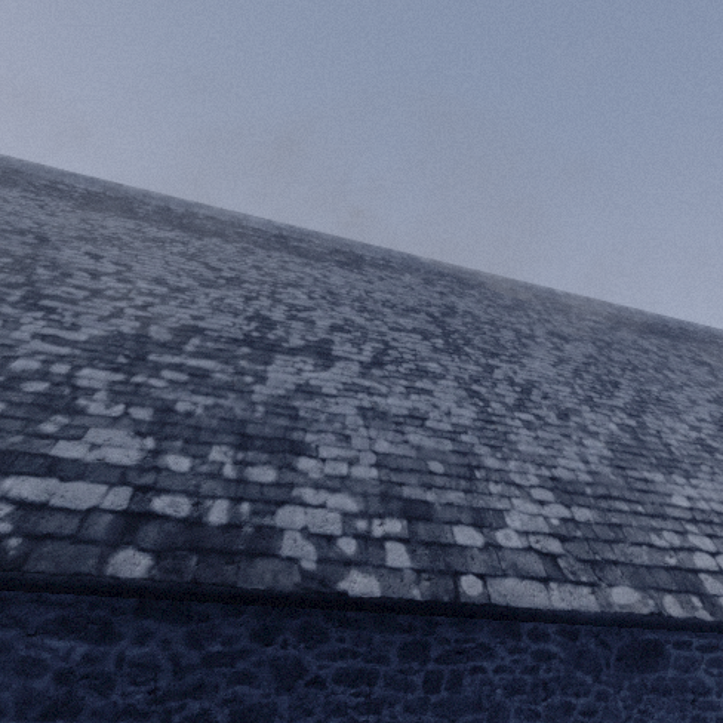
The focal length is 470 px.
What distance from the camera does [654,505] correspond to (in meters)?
6.45

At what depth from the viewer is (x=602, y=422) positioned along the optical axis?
25.8ft

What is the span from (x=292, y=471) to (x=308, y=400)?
4.22 feet

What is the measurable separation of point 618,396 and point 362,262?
20.7 feet

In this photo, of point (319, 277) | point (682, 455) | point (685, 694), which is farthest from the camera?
point (319, 277)

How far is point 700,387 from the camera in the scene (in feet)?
32.9

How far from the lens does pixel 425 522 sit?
5.28m

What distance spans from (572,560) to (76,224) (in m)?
10.2

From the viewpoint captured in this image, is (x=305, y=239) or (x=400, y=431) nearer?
(x=400, y=431)

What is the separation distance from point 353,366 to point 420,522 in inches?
114

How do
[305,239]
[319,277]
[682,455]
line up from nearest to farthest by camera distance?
[682,455] < [319,277] < [305,239]

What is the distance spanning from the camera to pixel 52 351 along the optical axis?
616 centimetres

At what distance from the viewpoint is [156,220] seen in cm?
1059

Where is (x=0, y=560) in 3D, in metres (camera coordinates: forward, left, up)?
(3.95, 2.87, -1.60)

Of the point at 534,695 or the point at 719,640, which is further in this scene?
the point at 719,640

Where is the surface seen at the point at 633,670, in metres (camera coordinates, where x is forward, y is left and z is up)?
(5.02, -3.02, -3.43)

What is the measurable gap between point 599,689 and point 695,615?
4.53 ft

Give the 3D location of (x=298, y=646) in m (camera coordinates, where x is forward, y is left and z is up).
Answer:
(4.41, 0.57, -2.66)

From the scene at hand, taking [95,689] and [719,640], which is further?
[719,640]

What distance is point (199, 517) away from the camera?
4687mm

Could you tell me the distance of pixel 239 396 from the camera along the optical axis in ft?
20.5

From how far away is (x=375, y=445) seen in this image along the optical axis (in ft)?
20.0

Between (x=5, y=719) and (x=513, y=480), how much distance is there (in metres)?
5.51
